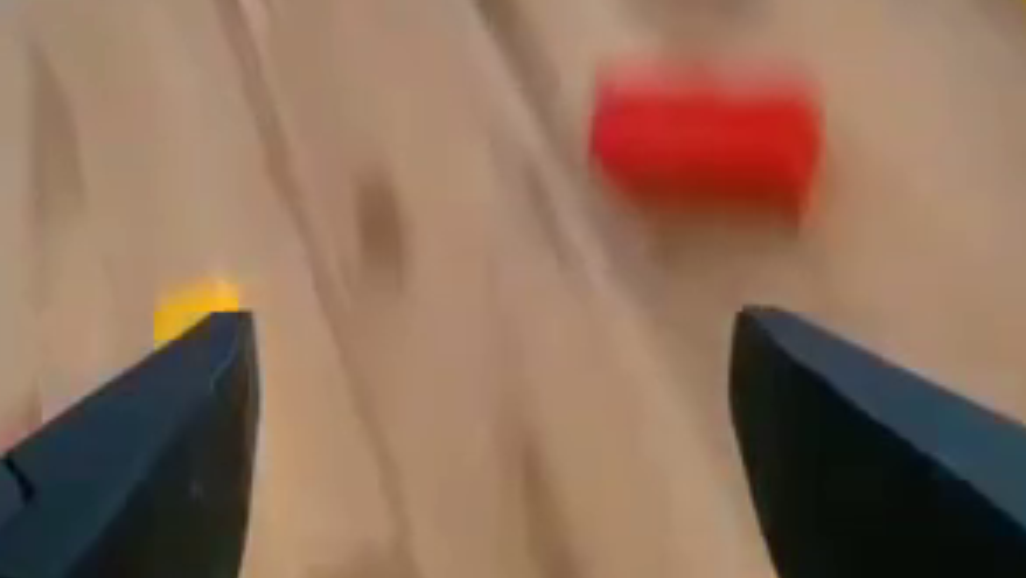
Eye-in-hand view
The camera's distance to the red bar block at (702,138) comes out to 31.5 centimetres.
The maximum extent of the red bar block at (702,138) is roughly 6.4 centimetres.
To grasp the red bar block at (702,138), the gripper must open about 3.7 centimetres.
